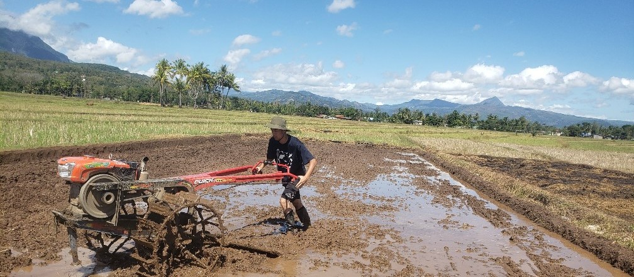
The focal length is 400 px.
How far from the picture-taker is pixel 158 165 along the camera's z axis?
1280 cm

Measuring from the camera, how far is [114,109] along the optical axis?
1694 inches

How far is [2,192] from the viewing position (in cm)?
797

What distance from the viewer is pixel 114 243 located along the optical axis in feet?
18.5

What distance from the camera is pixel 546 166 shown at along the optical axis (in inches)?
845

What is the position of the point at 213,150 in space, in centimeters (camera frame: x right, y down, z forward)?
(-484, 57, 1889)

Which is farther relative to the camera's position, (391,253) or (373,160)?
(373,160)

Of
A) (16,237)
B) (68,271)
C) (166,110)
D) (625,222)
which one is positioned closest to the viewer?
(68,271)

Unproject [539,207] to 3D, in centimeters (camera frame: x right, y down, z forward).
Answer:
(552, 171, 1002)

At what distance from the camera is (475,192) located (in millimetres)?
12773

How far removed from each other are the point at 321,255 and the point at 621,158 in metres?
34.3

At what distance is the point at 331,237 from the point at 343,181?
6.18 m

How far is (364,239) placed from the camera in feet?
22.3

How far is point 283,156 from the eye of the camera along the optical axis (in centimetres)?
661

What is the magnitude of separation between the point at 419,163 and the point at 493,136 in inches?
1519

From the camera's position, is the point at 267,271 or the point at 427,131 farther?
the point at 427,131

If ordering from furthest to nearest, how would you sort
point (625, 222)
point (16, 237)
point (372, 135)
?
point (372, 135) > point (625, 222) > point (16, 237)

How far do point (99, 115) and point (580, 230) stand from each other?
3051 cm

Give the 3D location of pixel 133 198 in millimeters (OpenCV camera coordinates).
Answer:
(-2170, 711, 4781)

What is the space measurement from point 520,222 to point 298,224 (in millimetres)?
5201

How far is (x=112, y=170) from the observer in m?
4.71

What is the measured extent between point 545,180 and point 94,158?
15899 mm
